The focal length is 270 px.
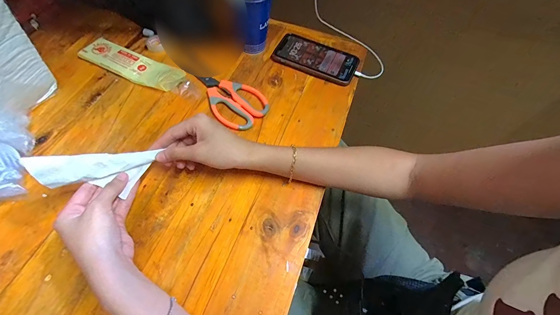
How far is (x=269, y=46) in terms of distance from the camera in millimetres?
534

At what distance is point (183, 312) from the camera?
0.872 ft

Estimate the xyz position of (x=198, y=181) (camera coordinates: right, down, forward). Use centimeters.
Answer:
(-11.4, 3.4, 38.0)

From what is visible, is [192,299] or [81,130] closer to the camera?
[192,299]

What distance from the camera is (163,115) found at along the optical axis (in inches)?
16.99

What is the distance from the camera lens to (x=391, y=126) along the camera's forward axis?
0.615 meters

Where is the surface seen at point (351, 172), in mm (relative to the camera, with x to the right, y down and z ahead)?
(92, 19, 354)

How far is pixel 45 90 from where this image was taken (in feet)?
1.393

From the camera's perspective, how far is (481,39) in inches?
15.49

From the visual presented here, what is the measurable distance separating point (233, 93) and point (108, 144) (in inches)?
7.91

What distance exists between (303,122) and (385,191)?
0.166 metres

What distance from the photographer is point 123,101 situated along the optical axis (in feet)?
1.453

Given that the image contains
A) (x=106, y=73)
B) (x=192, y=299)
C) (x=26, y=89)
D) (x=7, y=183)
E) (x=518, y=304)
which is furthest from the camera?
(x=106, y=73)

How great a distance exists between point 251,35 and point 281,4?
0.419 feet

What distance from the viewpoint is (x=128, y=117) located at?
1.404ft

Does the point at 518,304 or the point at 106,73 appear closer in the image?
the point at 518,304

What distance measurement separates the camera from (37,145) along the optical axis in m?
0.392

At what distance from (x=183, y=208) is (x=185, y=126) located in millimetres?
107

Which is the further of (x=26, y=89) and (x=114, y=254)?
(x=26, y=89)

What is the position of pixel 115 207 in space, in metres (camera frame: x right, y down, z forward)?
(-0.192, 0.058, 0.319)

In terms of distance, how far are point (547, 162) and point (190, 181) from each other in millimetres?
378

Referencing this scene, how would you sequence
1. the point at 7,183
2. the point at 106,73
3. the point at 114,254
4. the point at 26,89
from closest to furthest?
the point at 114,254 → the point at 7,183 → the point at 26,89 → the point at 106,73

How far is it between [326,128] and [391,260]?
262 millimetres
